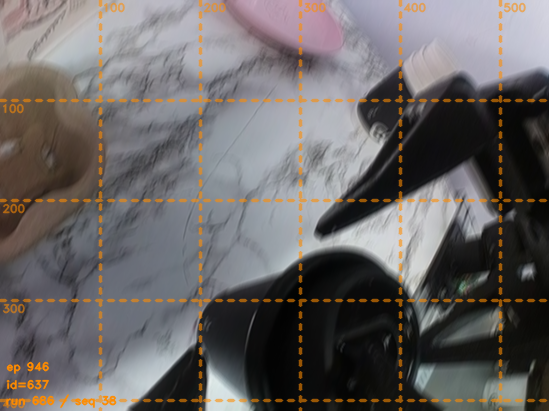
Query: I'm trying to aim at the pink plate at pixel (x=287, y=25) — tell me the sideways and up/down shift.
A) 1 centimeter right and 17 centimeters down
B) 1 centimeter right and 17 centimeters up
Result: B
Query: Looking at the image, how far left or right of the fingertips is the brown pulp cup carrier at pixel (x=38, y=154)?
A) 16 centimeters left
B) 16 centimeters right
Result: A
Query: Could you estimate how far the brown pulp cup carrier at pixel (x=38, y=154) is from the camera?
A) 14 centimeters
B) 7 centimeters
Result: A
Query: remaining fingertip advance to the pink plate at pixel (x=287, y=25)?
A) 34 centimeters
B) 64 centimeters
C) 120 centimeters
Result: A
